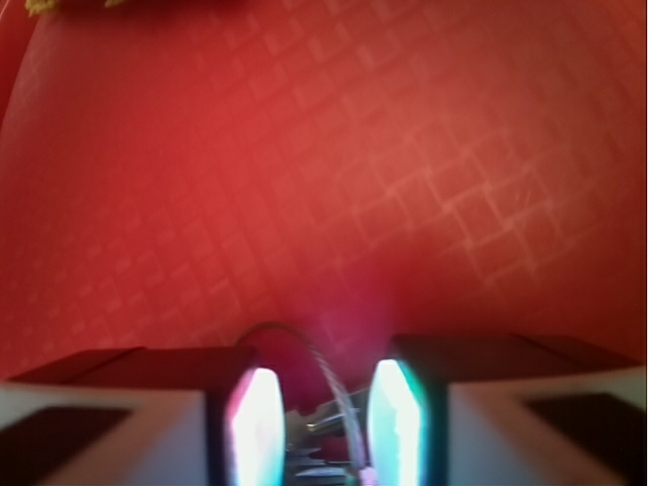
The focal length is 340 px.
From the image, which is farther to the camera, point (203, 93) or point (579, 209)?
point (203, 93)

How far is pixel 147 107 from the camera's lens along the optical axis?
0.089m

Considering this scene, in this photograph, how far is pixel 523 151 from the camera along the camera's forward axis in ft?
0.215

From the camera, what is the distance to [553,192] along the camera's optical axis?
64mm

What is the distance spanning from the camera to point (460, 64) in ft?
0.225

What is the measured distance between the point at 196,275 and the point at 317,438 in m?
0.049

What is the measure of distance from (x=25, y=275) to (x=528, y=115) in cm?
14.7

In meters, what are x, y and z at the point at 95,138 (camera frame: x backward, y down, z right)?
(-0.094, -0.032, -0.062)

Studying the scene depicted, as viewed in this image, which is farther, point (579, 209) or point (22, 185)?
point (22, 185)

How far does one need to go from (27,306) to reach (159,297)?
0.055m

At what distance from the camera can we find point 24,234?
10.3 cm

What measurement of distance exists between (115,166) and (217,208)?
0.115 feet

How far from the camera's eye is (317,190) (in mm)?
77

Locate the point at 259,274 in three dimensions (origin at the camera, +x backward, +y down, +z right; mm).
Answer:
(-81, 7, -12)

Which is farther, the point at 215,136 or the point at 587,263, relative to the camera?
the point at 215,136

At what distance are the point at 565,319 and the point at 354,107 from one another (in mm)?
63

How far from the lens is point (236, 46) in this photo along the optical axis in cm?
8.2

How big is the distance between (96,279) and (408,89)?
0.317ft

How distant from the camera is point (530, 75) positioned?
2.55 inches

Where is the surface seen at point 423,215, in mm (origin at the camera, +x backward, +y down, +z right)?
(-71, -7, 25)

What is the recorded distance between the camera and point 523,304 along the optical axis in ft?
0.216
